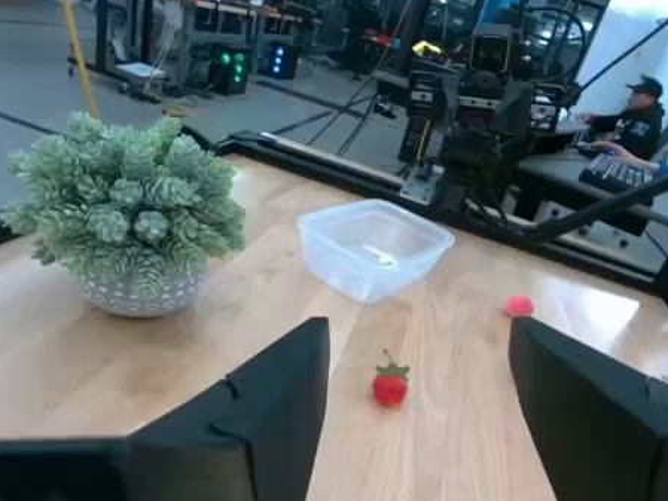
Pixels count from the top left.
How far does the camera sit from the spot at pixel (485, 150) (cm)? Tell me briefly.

About 69.8 centimeters from the camera.

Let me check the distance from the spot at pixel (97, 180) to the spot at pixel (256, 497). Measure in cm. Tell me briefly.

Roughly 29.9 centimeters in a straight line.

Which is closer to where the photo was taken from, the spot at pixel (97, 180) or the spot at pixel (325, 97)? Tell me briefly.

The spot at pixel (97, 180) is in front.

